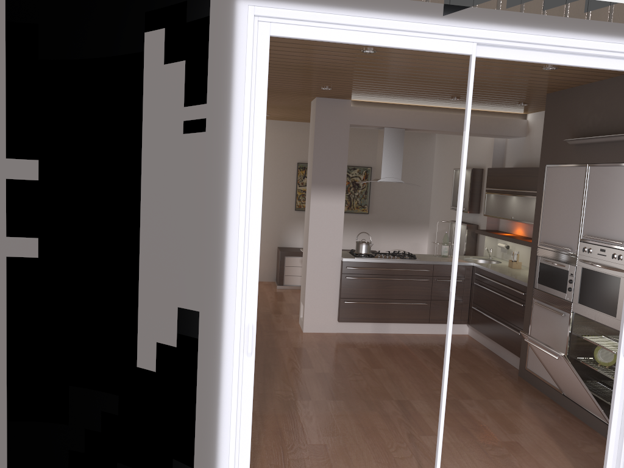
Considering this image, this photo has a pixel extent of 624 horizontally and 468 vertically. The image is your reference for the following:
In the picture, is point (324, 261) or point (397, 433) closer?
point (397, 433)

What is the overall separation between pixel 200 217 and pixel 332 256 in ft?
12.3

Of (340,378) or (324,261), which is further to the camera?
(324,261)

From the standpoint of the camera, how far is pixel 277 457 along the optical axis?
350cm

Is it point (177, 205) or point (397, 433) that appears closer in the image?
point (177, 205)

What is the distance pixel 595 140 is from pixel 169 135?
3.32 m

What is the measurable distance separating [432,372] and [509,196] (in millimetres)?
2277

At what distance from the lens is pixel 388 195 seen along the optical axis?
30.6 ft

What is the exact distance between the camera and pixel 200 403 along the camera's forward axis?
2710mm

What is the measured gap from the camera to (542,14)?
108 inches

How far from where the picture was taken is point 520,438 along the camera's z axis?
13.0 feet

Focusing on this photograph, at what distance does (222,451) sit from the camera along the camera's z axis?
2.75 m

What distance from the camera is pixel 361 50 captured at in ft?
12.1

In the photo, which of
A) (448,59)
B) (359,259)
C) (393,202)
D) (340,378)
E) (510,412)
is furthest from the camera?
(393,202)

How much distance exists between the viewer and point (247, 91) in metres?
2.57

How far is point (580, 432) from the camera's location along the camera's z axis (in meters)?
4.11

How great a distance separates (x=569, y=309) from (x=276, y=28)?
11.3ft

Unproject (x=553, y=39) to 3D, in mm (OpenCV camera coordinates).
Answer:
(1235, -995, 2763)

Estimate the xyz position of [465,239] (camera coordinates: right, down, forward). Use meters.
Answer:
(2.06, 0.08, 7.26)

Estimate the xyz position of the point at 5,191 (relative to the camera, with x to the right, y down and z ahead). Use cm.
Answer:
(-140, -19, 247)

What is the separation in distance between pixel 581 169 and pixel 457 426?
2.32 meters

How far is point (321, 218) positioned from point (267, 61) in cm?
368

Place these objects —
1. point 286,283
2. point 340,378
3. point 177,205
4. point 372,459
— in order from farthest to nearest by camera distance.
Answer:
1. point 286,283
2. point 340,378
3. point 372,459
4. point 177,205
